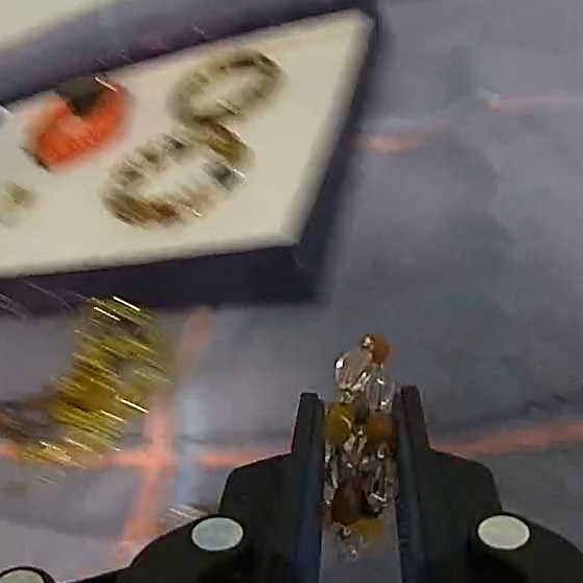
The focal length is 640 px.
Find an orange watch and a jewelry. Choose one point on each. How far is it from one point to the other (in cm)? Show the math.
Orange watch: at (102, 109), depth ≈ 35.1 cm
Jewelry: at (254, 67), depth ≈ 35.3 cm
Gap across the image ≈ 9.3 cm
Depth gap = 35.3 - 35.1 = 0.2 cm
Total distance = √(gap across the image² + depth gap²) = √(9.3² + 0.2²) = 9.3 cm
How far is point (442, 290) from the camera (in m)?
0.21
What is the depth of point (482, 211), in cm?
22.5
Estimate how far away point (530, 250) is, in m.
0.21
